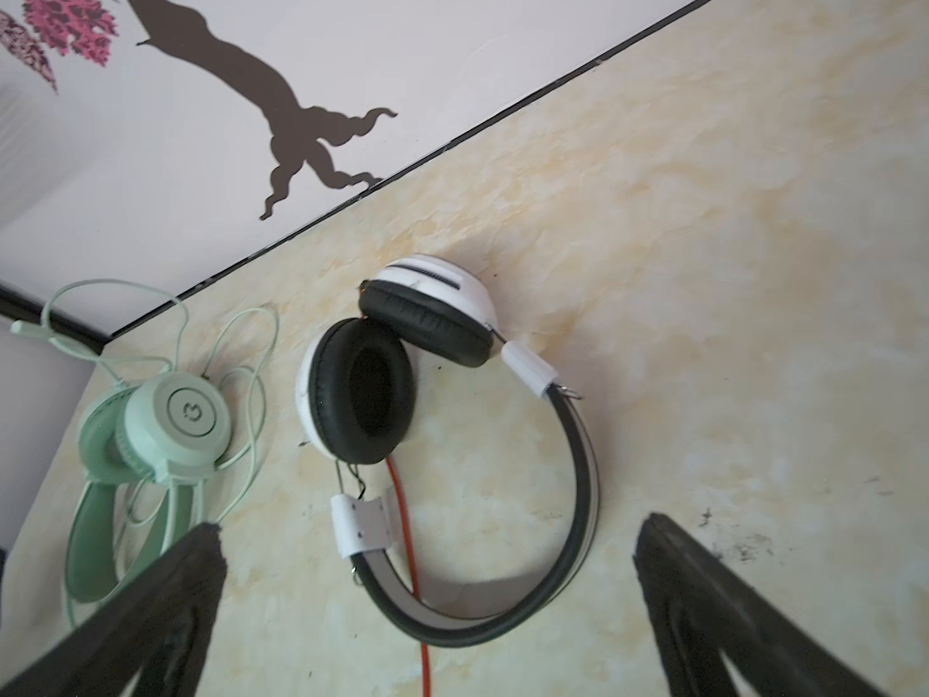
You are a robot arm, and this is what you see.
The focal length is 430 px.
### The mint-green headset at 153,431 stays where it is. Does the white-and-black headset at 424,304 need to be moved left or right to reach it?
Left.

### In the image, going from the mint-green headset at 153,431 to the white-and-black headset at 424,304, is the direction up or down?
Up.

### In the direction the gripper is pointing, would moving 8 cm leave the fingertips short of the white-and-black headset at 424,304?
Yes.

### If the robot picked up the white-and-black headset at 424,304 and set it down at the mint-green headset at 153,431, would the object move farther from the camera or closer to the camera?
Farther.

